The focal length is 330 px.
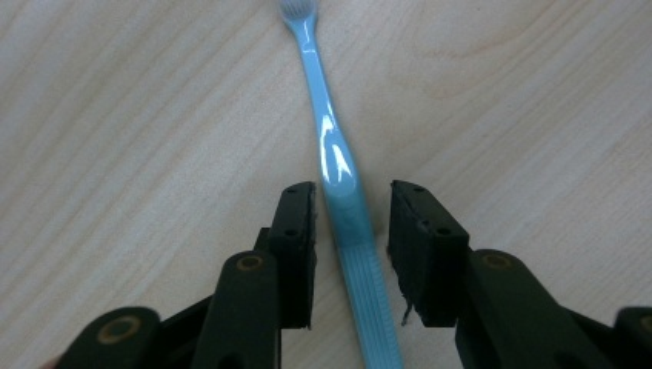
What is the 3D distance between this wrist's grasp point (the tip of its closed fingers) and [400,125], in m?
0.032

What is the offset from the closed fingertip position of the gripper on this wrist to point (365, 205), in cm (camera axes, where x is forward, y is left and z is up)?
(0.2, -0.4, 0.0)

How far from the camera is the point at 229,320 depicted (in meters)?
0.054

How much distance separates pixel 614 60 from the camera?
11.1 cm

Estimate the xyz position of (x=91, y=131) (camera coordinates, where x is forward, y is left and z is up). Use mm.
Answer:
(118, 83, 19)

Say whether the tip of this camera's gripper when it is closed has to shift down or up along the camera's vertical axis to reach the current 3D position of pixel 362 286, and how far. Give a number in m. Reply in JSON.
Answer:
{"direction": "down", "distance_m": 0.028}

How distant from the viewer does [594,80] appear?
11.2 cm

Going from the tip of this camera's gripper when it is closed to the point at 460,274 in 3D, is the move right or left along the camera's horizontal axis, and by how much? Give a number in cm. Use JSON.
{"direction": "right", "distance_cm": 1.8}

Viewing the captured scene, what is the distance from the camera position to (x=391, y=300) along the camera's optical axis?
4.71 inches

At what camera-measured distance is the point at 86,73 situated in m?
0.116

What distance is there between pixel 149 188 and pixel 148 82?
1.47 inches

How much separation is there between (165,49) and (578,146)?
147 mm

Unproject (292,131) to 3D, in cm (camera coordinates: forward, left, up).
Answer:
(11.6, 1.2, 1.9)

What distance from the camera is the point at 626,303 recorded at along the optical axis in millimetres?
118

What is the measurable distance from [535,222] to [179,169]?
127mm

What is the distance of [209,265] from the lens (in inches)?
4.75

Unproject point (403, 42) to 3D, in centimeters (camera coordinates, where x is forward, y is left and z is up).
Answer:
(11.3, -2.6, 4.8)

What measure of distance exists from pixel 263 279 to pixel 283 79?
0.245 ft

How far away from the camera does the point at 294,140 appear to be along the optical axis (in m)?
0.116

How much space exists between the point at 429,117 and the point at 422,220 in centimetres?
5.3

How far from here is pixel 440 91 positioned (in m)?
0.114

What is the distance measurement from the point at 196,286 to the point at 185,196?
0.110 ft
